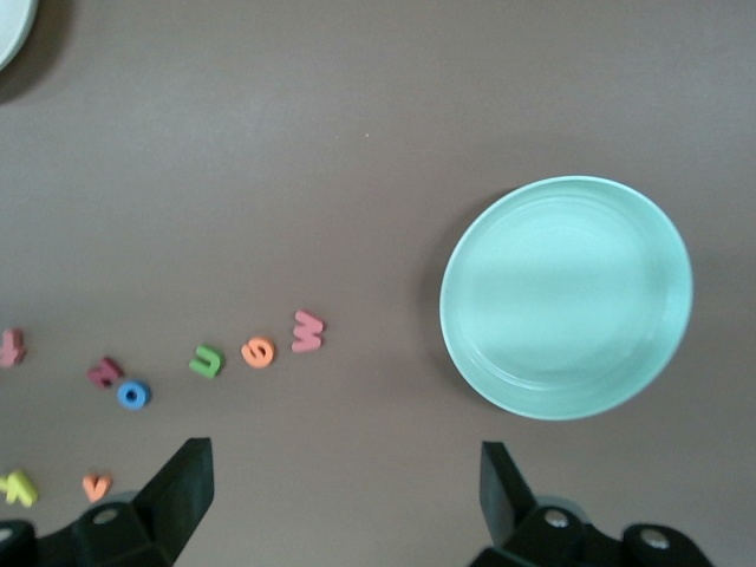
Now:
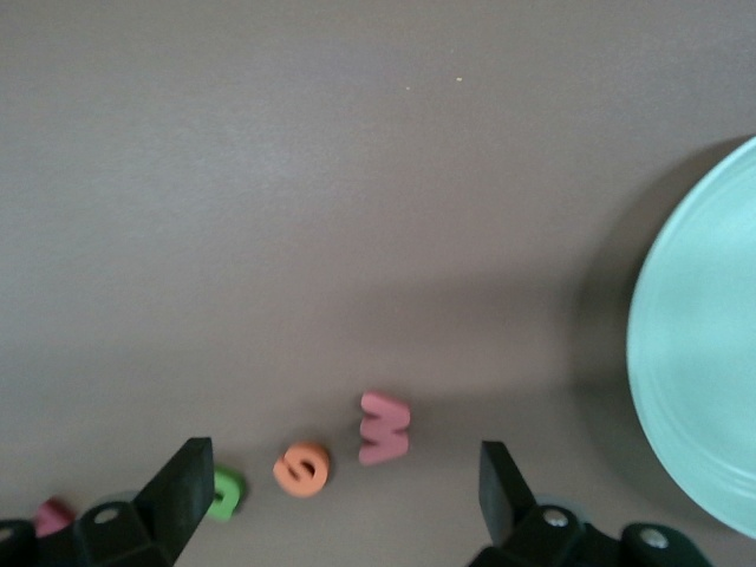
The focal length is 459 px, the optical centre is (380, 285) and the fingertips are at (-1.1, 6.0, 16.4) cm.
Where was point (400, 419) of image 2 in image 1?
[317, 327]
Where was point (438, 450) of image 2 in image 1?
[338, 347]
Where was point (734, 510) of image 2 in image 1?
[501, 397]
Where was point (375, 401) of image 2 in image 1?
[303, 315]
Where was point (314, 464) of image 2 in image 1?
[265, 349]
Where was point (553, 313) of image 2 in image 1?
[409, 282]
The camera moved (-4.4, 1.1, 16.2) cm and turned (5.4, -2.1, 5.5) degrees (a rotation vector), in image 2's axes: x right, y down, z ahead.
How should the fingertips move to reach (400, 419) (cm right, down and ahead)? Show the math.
In image 1: (317, 327)
Lens distortion: small
Corrected for the turn = (317, 327) rotated by (-5.4, 2.1, -5.5) degrees = (340, 376)
Shift in x = 340 - 400 = -60 px
Pixels from centre = 340 - 380 = -40 px
Depth = (focal length * move right - pixels from centre * move ahead) / shift = (459 * (-4.4) - (-40) * 16.2) / (-60) = (-2019.6 - (-648)) / (-60) = -1371.6 / (-60) = 22.9 cm
Right of the camera = (x - centre x) * depth / focal length = (400 - 380) * 22.9 / 459 = 1.0 cm
Down from the camera = (y - centre y) * depth / focal length = (419 - 285) * 22.9 / 459 = 6.7 cm
Offset = (right, down, depth) - fingertips = (1.0, 6.7, 22.9) - (-1.1, 6.0, 16.4) = (2.1, 0.7, 6.5) cm
Between the fingers? no
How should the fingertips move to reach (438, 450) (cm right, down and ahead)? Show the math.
In image 1: (338, 347)
Lens distortion: small
Corrected for the turn = (338, 347) rotated by (-5.4, 2.1, -5.5) degrees = (363, 394)
Shift in x = 363 - 438 = -75 px
Pixels from centre = 363 - 380 = -17 px
Depth = (focal length * move right - pixels from centre * move ahead) / shift = (459 * (-4.4) - (-17) * 16.2) / (-75) = (-2019.6 - (-275.4)) / (-75) = -1744.2 / (-75) = 23.3 cm
Right of the camera = (x - centre x) * depth / focal length = (438 - 380) * 23.3 / 459 = 2.9 cm
Down from the camera = (y - centre y) * depth / focal length = (450 - 285) * 23.3 / 459 = 8.4 cm
Offset = (right, down, depth) - fingertips = (2.9, 8.4, 23.3) - (-1.1, 6.0, 16.4) = (4.0, 2.4, 6.9) cm
Between the fingers? no
